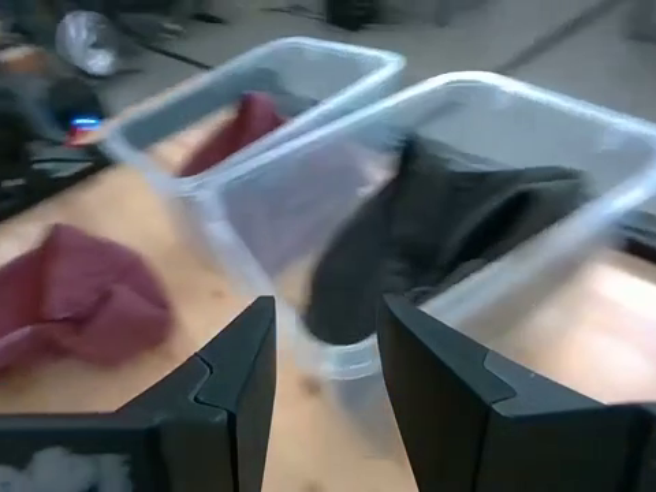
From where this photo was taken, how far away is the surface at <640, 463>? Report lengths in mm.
40mm
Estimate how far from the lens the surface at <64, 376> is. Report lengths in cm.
38.8cm
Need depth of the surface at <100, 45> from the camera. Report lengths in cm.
352.7cm
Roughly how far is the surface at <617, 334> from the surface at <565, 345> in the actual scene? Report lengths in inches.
1.6in
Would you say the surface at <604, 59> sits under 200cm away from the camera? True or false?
false
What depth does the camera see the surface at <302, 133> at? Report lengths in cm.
35.6cm
